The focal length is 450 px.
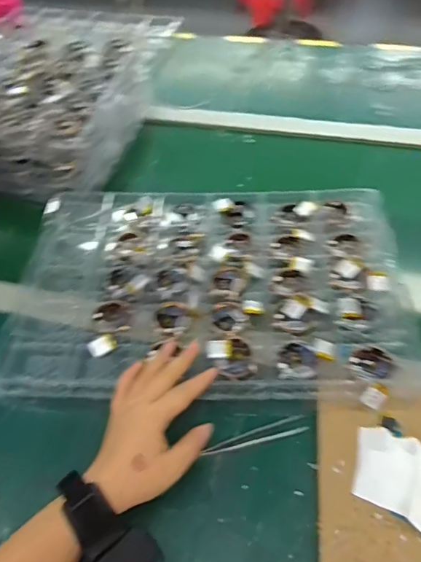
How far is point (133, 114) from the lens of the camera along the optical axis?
2.423 ft

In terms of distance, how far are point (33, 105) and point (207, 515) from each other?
62.6 cm

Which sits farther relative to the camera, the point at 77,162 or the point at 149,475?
the point at 77,162

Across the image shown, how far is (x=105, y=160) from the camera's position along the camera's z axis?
68.7cm

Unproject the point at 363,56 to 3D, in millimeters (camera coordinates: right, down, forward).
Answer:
(303, -444, 926)

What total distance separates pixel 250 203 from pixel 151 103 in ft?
0.981

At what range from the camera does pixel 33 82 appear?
0.737m

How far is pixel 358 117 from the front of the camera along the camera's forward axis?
2.681 feet

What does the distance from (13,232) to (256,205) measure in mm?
454

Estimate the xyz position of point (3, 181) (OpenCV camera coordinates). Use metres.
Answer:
(-0.361, -0.173, 0.789)

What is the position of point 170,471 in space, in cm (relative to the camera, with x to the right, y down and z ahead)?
(-3.5, 16.3, 37.6)

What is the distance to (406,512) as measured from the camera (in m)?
0.365

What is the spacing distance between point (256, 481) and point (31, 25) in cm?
110.0

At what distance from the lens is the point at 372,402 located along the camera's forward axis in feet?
1.375

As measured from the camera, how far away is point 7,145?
0.658 m

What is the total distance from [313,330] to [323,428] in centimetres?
10.2

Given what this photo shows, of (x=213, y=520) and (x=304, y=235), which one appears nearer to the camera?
(x=213, y=520)

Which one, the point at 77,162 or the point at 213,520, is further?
the point at 77,162

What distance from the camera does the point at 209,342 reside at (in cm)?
47.2

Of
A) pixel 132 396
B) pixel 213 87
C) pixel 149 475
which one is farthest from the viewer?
pixel 213 87

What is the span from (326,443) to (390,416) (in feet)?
0.232

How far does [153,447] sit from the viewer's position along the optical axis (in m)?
0.375

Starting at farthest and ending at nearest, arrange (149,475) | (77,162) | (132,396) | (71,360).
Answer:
(77,162) > (71,360) > (132,396) > (149,475)
